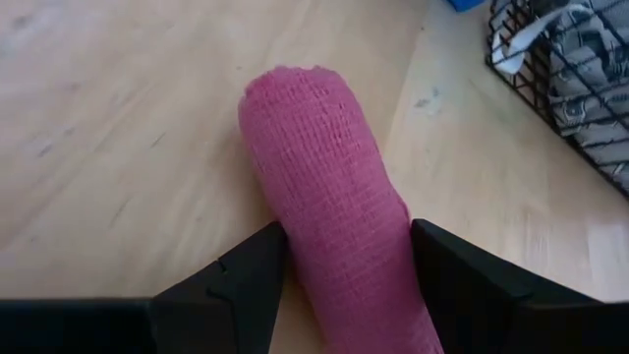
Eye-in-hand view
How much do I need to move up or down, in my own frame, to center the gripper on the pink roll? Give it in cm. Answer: Up 1.7 cm.
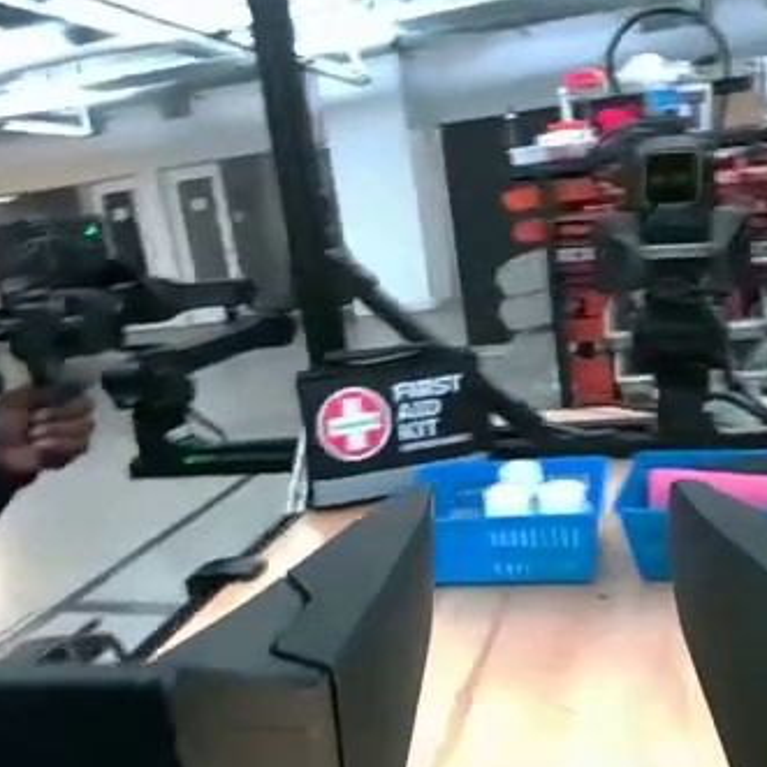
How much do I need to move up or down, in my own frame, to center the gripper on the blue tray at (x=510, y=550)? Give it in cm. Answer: Down 22.7 cm.
